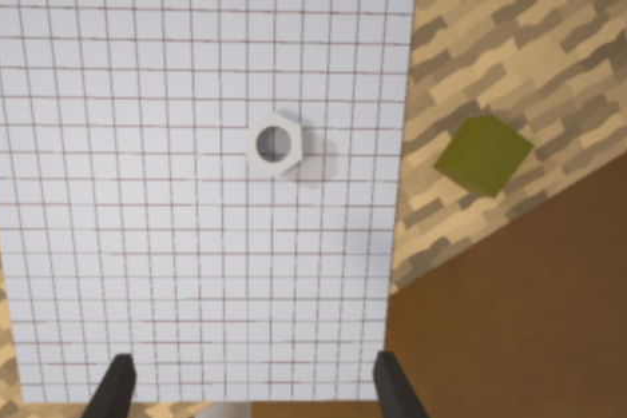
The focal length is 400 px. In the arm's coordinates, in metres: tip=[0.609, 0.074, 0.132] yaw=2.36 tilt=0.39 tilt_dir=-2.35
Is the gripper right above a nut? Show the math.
Nut: at (293, 136)
Where the gripper would land: (255, 237)
Error right in the picture ≈ 0.026 m
Error up in the picture ≈ 0.076 m
Picture right, in the arm's axes = (cos(yaw), sin(yaw)) = (cos(2.36), sin(2.36)) = (-0.710, 0.704)
Picture up, in the arm's axes = (-sin(yaw), cos(yaw)) = (-0.704, -0.710)
Move = error right × picture right + error up × picture up = 0.026 × (-0.710, 0.704) + 0.076 × (-0.704, -0.710) = (-0.072, -0.036) m
New position = tip + move = (0.609, 0.074) + (-0.072, -0.036) = (0.537, 0.038) m
Length of the move = √((-0.072)² + (-0.036)²) = 0.080 m
Lined up (within 0.02 m)? 0.080 ≥ 0.02, so no
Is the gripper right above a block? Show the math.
Block: at (483, 155)
Where the gripper would land: (255, 237)
Error right in the picture ≈ 0.155 m
Error up in the picture ≈ 0.064 m
Picture right, in the arm's axes = (cos(yaw), sin(yaw)) = (cos(2.36), sin(2.36)) = (-0.710, 0.704)
Picture up, in the arm's axes = (-sin(yaw), cos(yaw)) = (-0.704, -0.710)
Move = error right × picture right + error up × picture up = 0.155 × (-0.710, 0.704) + 0.064 × (-0.704, -0.710) = (-0.155, 0.064) m
New position = tip + move = (0.609, 0.074) + (-0.155, 0.064) = (0.454, 0.138) m
Length of the move = √((-0.155)² + 0.064²) = 0.168 m
Lined up (within 0.02 m)? 0.168 ≥ 0.02, so no
